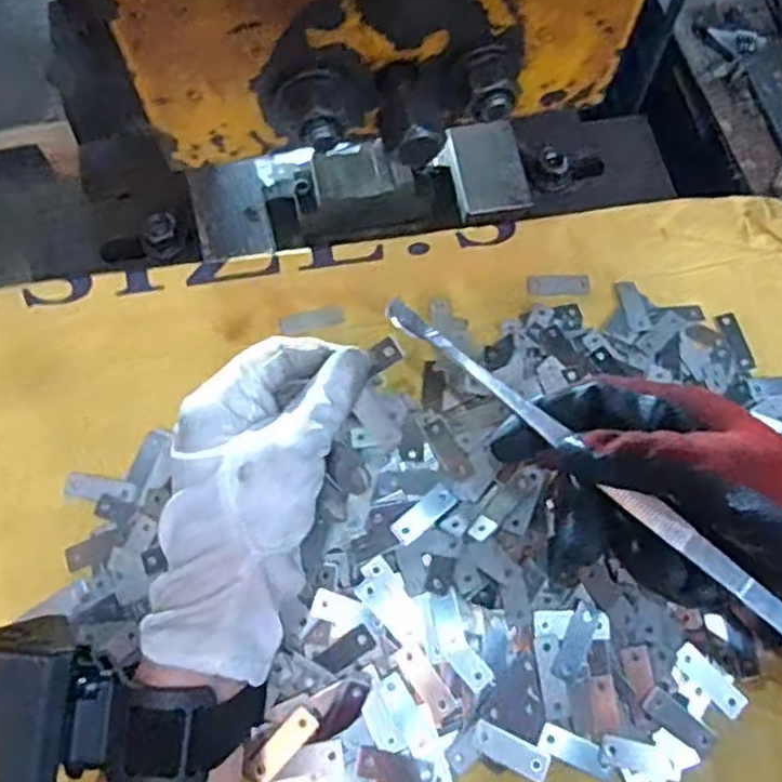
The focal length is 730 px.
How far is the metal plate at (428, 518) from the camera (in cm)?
35.4
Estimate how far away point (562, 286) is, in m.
0.431
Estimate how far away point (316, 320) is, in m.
0.411
